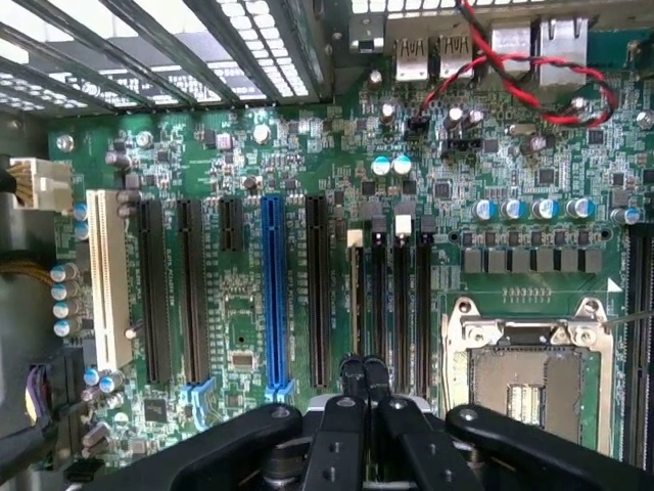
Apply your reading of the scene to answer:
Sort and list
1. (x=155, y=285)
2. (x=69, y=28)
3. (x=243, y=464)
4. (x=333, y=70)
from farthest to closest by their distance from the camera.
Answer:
(x=155, y=285) > (x=333, y=70) > (x=69, y=28) > (x=243, y=464)

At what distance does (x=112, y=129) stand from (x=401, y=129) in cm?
14.0

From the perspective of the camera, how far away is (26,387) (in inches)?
7.00

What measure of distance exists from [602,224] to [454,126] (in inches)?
3.15

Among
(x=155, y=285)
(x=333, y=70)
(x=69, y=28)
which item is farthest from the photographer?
(x=155, y=285)

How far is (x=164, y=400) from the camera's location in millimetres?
205

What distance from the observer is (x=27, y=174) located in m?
0.174

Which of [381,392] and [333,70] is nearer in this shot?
[381,392]

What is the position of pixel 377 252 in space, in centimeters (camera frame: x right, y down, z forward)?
(2.3, 0.1, 18.5)

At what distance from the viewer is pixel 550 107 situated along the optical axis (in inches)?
6.97

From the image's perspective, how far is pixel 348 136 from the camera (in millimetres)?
187

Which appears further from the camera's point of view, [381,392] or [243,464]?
[381,392]

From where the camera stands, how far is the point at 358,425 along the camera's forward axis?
9.4 centimetres

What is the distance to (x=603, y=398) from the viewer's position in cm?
18.3

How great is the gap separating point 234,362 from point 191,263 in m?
0.054

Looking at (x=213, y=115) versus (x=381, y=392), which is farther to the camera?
(x=213, y=115)

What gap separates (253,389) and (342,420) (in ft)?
0.378

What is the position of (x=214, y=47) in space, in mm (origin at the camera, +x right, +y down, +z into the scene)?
(-36, -64, 126)

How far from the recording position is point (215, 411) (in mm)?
203

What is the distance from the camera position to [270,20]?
0.109m

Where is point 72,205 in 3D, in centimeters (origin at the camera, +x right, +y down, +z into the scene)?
(-12.8, -2.3, 20.1)

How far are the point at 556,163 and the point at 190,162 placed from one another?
0.556 feet

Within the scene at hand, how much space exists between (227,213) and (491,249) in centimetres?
12.1
